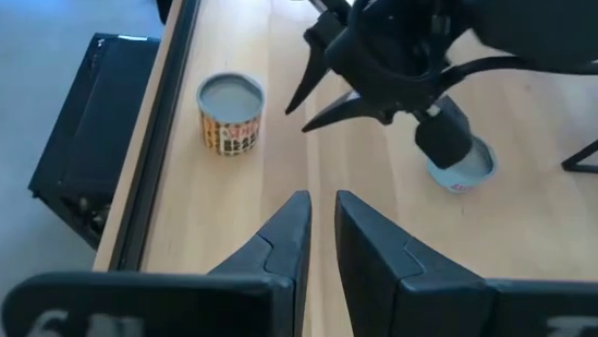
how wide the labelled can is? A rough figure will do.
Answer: about 6 cm
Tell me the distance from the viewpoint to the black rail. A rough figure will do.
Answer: about 38 cm
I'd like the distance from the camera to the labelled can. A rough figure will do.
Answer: about 33 cm
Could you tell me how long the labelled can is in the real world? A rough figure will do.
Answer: about 8 cm
